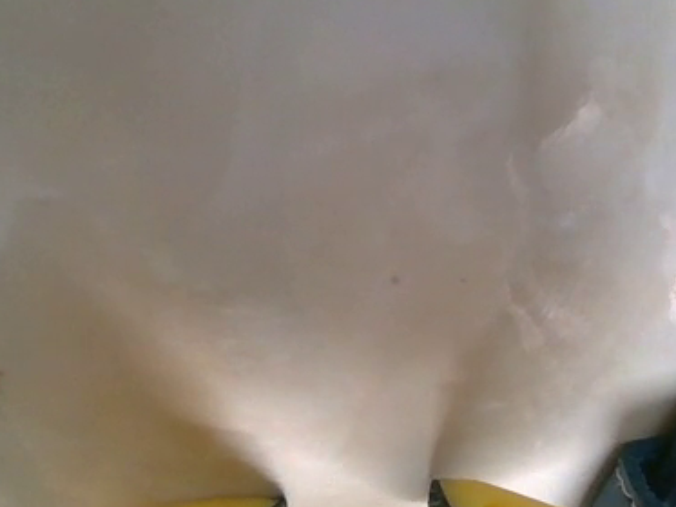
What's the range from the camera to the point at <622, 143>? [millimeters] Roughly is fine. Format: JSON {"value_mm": 63}
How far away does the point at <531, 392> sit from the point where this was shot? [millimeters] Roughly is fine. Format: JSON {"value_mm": 85}
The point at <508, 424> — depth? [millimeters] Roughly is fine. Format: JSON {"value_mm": 89}
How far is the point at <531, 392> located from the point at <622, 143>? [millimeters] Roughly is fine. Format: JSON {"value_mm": 34}
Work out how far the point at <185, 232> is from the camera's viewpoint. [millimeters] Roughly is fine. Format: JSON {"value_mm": 60}
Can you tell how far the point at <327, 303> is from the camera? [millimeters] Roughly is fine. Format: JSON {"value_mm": 68}
